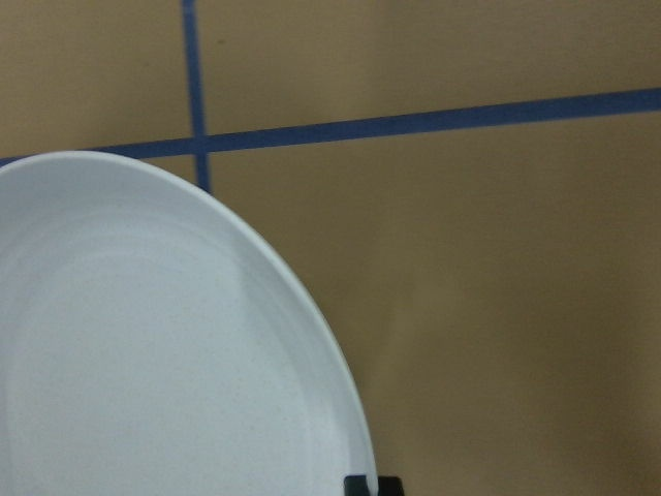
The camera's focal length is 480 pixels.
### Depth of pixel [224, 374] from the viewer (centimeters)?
approx. 18.1 cm

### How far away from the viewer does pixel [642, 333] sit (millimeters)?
approx. 220 mm

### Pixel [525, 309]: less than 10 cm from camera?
nope

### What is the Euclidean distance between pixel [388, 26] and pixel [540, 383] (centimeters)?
approx. 19.5 cm

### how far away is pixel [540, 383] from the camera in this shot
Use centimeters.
approx. 23.6 cm

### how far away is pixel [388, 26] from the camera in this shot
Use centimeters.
approx. 24.3 cm

